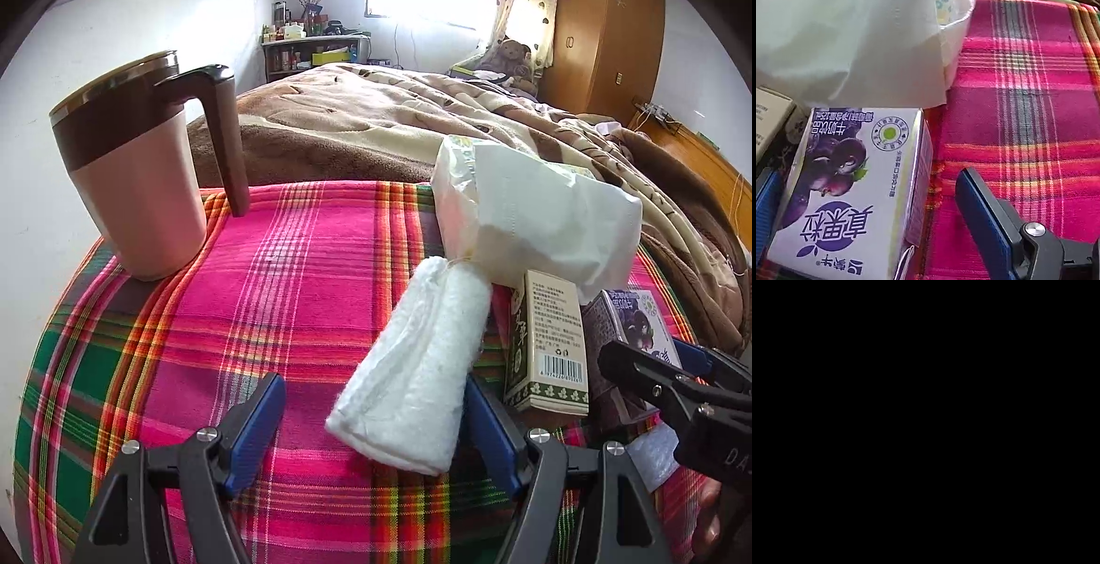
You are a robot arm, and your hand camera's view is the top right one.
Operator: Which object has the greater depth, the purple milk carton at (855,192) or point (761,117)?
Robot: Point (761,117).
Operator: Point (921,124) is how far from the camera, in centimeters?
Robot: Approximately 11 centimeters.
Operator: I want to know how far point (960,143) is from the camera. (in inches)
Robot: Approximately 6 inches.
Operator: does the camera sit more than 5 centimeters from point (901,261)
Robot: Yes.
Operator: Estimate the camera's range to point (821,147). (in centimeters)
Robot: Approximately 11 centimeters.
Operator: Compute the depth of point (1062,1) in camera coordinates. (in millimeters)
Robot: Approximately 198 millimeters.
